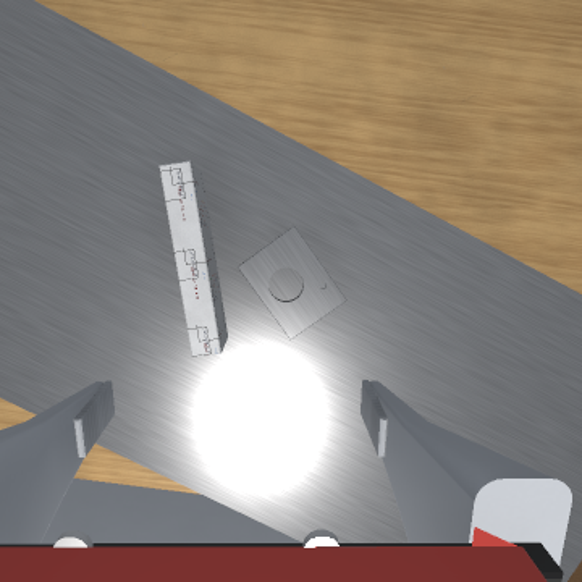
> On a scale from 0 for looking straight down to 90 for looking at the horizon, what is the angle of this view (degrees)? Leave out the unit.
8
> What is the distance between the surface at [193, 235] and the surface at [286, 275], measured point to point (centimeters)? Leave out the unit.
8
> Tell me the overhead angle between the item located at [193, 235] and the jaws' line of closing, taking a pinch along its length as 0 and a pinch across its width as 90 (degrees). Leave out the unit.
82
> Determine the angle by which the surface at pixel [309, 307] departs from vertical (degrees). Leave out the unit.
90
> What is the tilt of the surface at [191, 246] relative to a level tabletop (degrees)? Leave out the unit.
0
